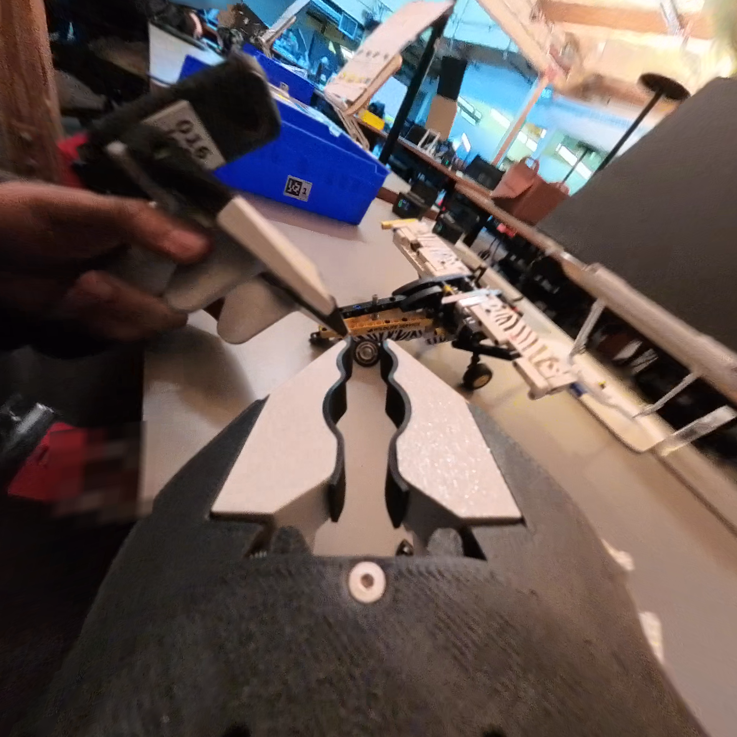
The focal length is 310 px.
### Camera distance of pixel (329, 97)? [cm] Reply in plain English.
114.7 centimeters from the camera.

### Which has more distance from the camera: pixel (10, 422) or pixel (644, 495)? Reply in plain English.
My answer is pixel (644, 495).

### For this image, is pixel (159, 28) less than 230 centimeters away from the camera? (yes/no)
Yes

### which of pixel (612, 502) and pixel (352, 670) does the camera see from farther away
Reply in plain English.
Pixel (612, 502).

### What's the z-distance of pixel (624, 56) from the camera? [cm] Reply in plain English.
Close to 457.7 centimeters.

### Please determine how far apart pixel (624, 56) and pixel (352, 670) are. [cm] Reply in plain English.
I'd say 752.8 centimeters.

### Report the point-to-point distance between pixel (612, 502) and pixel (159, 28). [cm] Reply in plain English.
Close to 193.4 centimeters.

